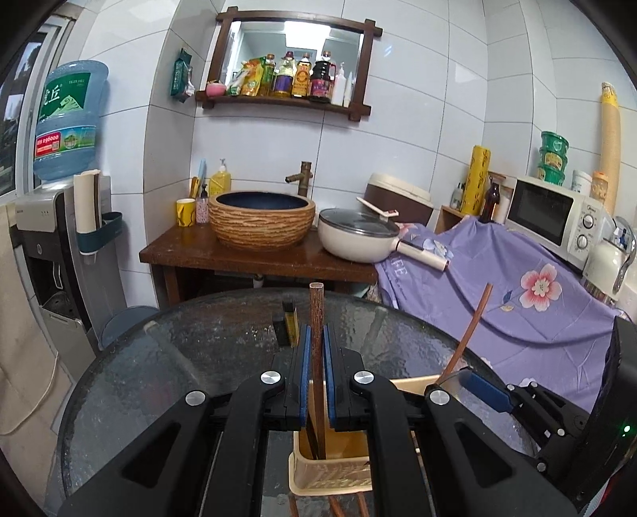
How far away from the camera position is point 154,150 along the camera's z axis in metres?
0.632

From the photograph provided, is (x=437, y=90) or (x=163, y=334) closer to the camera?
(x=163, y=334)

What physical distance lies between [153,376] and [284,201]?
0.817 m

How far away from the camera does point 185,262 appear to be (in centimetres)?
68.6

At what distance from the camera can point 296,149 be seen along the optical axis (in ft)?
3.285

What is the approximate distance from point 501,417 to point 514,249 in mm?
657

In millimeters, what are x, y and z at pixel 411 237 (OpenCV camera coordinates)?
(328, -103, 808)

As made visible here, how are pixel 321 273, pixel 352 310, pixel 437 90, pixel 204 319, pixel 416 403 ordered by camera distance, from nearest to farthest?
pixel 416 403
pixel 204 319
pixel 352 310
pixel 321 273
pixel 437 90

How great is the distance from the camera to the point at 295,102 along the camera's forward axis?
84.1cm

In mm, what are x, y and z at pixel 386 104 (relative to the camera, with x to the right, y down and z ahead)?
(323, -764, 932)

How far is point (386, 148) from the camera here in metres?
1.031

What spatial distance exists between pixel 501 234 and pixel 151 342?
114.0cm

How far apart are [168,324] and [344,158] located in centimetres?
97.4

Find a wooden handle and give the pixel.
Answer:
(317, 318)

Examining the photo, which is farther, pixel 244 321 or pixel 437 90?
pixel 437 90

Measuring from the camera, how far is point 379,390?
0.071 metres

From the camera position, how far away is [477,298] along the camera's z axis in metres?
0.668

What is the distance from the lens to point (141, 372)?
291mm
